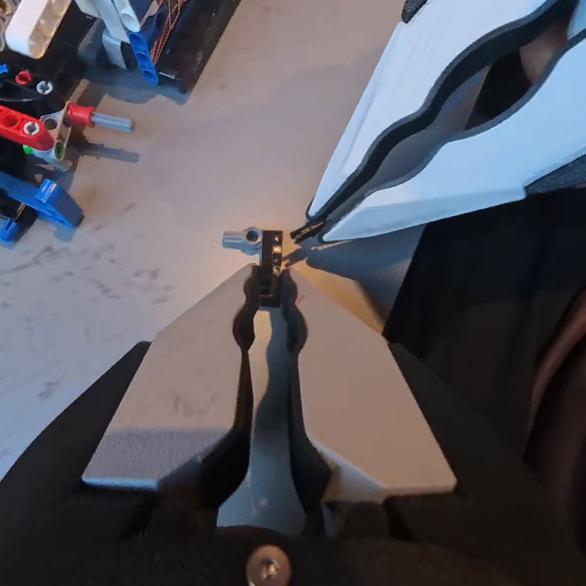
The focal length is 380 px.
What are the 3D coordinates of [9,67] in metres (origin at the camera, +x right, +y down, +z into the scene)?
(-0.099, -0.077, 0.129)

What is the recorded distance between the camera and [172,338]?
0.309 feet

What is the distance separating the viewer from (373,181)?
17.3cm

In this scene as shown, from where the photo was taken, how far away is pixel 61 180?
150mm

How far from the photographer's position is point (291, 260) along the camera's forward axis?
15.9 centimetres

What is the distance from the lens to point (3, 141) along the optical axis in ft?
0.45

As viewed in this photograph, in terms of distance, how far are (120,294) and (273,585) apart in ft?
0.39

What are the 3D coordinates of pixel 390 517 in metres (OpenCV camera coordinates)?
(0.015, 0.037, 0.060)

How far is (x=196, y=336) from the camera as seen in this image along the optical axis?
0.10 meters

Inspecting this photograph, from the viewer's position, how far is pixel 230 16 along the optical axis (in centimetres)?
17.9

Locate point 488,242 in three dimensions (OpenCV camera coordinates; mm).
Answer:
(105, -26, 213)

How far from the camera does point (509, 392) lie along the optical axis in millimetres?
190

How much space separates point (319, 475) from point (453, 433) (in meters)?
0.03

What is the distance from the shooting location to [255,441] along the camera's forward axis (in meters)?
0.14
